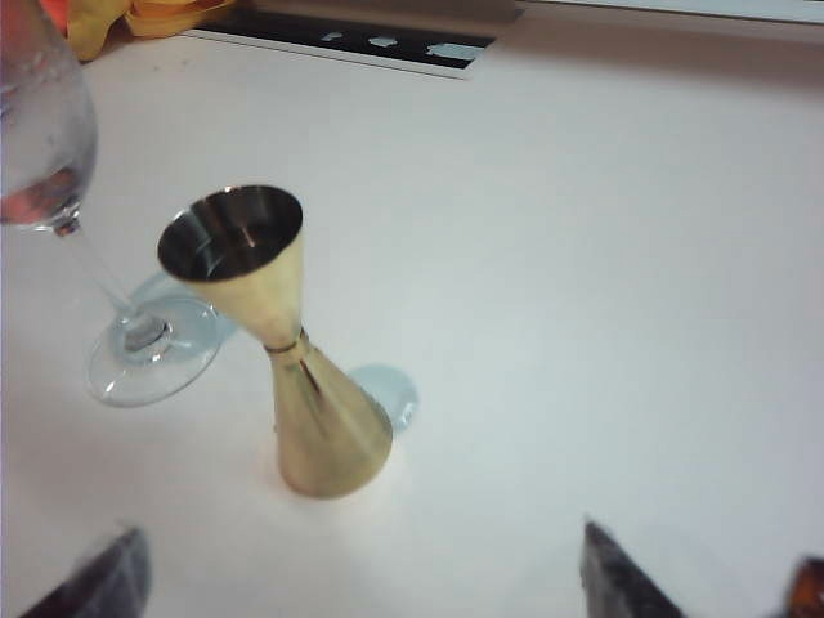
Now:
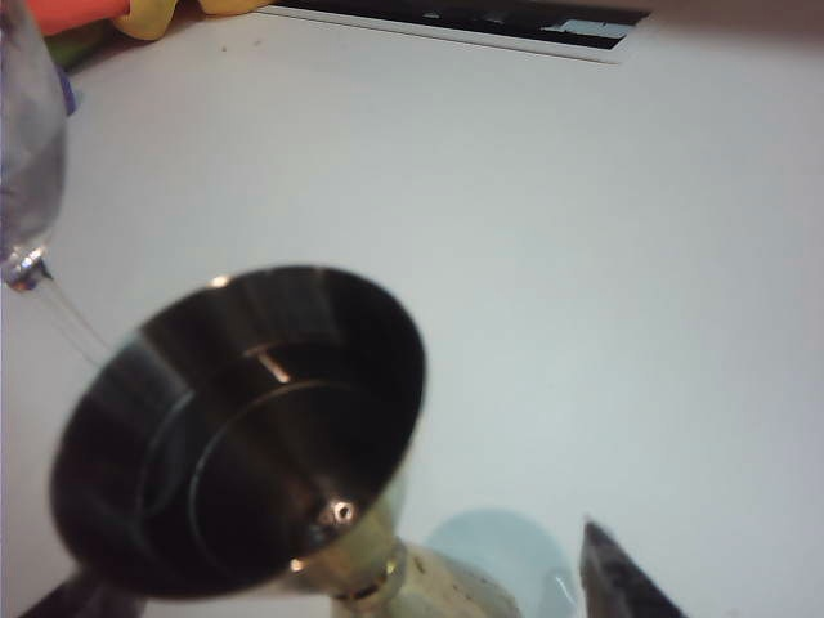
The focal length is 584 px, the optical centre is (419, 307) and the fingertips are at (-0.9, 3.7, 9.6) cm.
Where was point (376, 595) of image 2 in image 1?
[292, 355]
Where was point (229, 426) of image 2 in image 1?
[226, 255]
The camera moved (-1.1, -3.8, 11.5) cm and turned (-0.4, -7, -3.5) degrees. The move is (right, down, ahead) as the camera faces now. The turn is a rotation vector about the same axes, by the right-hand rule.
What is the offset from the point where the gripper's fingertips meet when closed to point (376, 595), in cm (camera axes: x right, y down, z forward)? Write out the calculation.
In image 1: (292, 355)
Lens distortion: small
With the camera's turn undone = (292, 355) rotated by (0.4, 7, 3.5) degrees = (363, 344)
Shift in y = 344 - 595 = -251 px
Pixels from centre = 344 - 307 = 37 px
Depth = (focal length * move down - pixels from centre * move ahead) / shift = (584 * (-3.8) - 37 * 11.5) / (-251) = (-2219.2 - 425.5) / (-251) = -2644.7 / (-251) = 10.5 cm
Right of the camera = (x - centre x) * depth / focal length = (376 - 419) * 10.5 / 584 = -0.8 cm
Down from the camera = (y - centre y) * depth / focal length = (595 - 307) * 10.5 / 584 = 5.2 cm
Offset = (right, down, depth) - fingertips = (-0.8, 5.2, 10.5) - (-0.9, 3.7, 9.6) = (0.1, 1.5, 0.9) cm
Between the fingers? maybe
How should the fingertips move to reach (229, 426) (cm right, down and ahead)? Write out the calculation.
In image 1: (226, 255)
Lens distortion: small
With the camera's turn undone = (226, 255) rotated by (0.4, 7, 3.5) degrees = (306, 243)
Shift in y = 243 - 426 = -183 px
Pixels from centre = 243 - 307 = -64 px
Depth = (focal length * move down - pixels from centre * move ahead) / shift = (584 * (-3.8) - (-64) * 11.5) / (-183) = (-2219.2 - (-736)) / (-183) = -1483.2 / (-183) = 8.1 cm
Right of the camera = (x - centre x) * depth / focal length = (229 - 419) * 8.1 / 584 = -2.6 cm
Down from the camera = (y - centre y) * depth / focal length = (426 - 307) * 8.1 / 584 = 1.7 cm
Offset = (right, down, depth) - fingertips = (-2.6, 1.7, 8.1) - (-0.9, 3.7, 9.6) = (-1.7, -2.0, -1.5) cm
Between the fingers? no
